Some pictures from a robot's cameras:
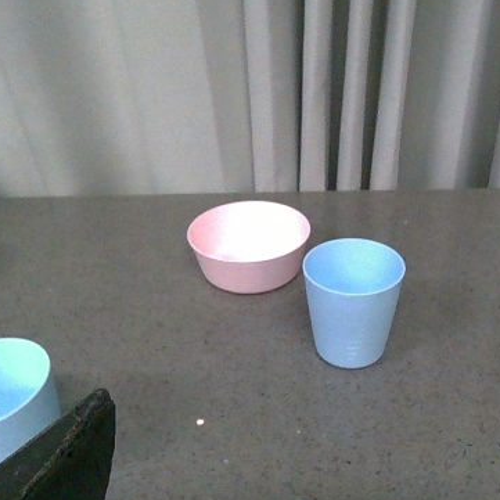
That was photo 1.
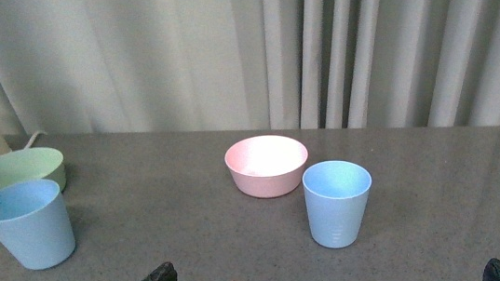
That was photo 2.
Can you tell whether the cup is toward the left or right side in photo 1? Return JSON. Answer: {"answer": "right"}
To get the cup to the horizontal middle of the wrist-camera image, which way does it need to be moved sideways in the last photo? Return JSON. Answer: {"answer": "left"}
